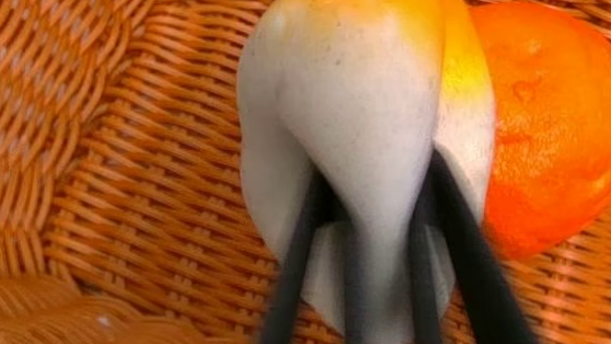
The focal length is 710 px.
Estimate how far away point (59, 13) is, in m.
0.23
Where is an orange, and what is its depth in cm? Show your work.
Location: (556, 121)
Endpoints: (552, 8), (567, 237)
Apparent span = √((567 − 552)² + (237 − 8)²) = 229 px
Actual span ≈ 6.2 cm
Depth = focal length × actual span ÷ apparent span = 710 × 6.2 ÷ 229 = 19.2 cm
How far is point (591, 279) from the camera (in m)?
0.24
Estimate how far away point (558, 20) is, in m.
0.19
